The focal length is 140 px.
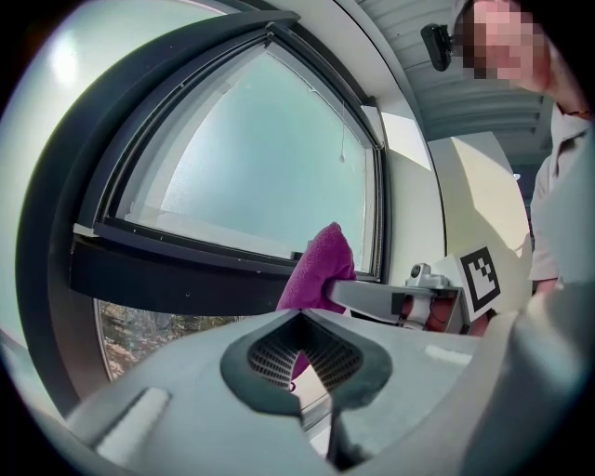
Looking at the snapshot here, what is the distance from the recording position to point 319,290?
12.8 centimetres

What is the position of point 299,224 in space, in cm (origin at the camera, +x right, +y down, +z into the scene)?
(0.0, -4.0, 37.4)

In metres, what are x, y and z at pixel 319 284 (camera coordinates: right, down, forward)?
(0.018, 0.042, 0.128)

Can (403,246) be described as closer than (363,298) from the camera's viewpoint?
No

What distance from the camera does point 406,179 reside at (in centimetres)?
62.2

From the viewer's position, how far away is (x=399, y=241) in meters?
0.610

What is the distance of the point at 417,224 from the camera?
553mm

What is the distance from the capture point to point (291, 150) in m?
0.360

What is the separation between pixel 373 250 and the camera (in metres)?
0.616

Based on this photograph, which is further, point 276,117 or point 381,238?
point 381,238

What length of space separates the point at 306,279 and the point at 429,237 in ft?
2.258

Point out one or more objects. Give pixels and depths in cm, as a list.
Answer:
- cloth (320,271): 13.3 cm

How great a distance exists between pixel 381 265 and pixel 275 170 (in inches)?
23.88

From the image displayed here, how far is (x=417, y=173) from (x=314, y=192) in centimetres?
63.9

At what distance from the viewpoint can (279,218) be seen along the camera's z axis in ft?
1.092

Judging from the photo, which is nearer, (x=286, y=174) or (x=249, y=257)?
(x=249, y=257)

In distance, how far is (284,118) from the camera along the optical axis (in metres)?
0.343

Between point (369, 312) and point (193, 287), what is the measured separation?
0.221 metres
